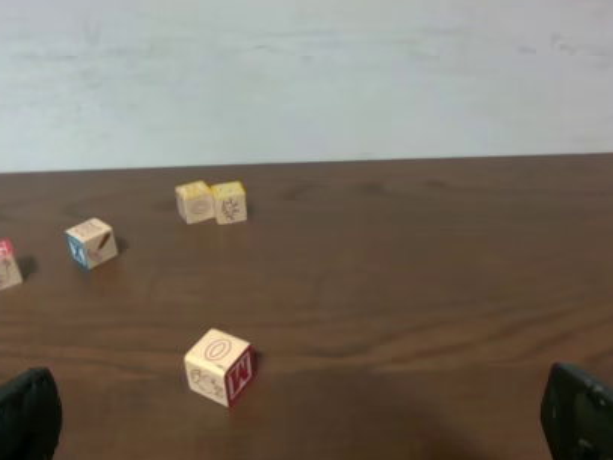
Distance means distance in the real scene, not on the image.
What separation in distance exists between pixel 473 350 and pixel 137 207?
0.360 meters

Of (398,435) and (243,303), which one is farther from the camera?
(243,303)

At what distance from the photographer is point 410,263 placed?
1.377ft

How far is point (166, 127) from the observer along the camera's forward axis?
1.876ft

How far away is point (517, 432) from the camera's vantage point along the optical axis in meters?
0.281

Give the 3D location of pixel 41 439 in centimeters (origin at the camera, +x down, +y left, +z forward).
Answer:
(4.0, 5.0, 9.1)

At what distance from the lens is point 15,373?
12.53 inches

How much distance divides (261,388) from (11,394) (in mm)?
238

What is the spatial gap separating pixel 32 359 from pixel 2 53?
37.3 centimetres

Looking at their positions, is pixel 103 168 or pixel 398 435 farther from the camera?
pixel 103 168

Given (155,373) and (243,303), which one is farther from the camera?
(243,303)

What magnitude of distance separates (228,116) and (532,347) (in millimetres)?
398

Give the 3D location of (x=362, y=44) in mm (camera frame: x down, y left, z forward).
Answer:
(-200, -60, 528)

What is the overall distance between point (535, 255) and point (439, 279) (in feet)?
0.313

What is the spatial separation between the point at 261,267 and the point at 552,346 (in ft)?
0.740

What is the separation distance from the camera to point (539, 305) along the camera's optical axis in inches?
14.60

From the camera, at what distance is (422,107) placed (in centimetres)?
56.6

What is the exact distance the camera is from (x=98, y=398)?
0.989 feet

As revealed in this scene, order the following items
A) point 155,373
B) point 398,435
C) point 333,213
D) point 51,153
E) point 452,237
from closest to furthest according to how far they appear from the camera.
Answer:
point 398,435 < point 155,373 < point 452,237 < point 333,213 < point 51,153

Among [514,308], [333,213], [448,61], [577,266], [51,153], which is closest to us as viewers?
[514,308]

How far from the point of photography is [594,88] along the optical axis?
0.559m

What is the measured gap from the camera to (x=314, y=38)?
524 millimetres

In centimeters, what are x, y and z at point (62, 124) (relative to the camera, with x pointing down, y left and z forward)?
(-12.5, 28.9, 56.6)
